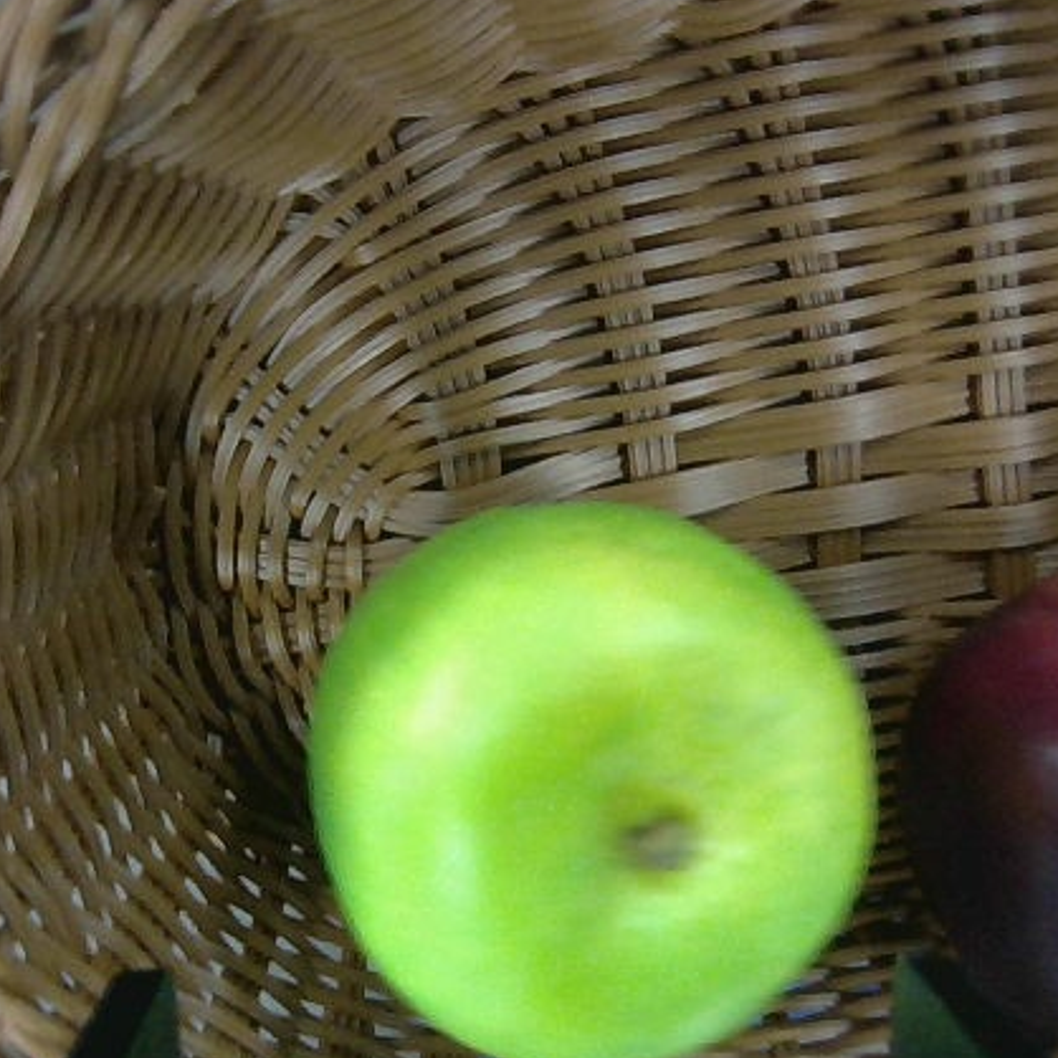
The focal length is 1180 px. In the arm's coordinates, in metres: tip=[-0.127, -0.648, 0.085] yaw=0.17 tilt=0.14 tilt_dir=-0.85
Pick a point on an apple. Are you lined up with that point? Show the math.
Apple: pixel (623, 806)
Where the gripper would land: (522, 972)
Offset right in the picture ≈ 0.014 m
Offset up in the picture ≈ 0.024 m
Picture right, in the arm's axes = (cos(yaw), sin(yaw)) = (cos(0.17), sin(0.17)) = (0.986, 0.169)
Picture up, in the arm's axes = (-sin(yaw), cos(yaw)) = (-0.169, 0.986)
Move = offset right * picture right + offset up * picture up = 0.014 * (0.986, 0.169) + 0.024 * (-0.169, 0.986) = (0.010, 0.026) m
Goal = tip + move = (-0.127, -0.648) + (0.010, 0.026) = (-0.117, -0.622) m
Length of the move = sqrt(0.010^2 + 0.026^2) = 0.028 m
Lined up (within 0.02 m)? 0.028 >= 0.02, so no
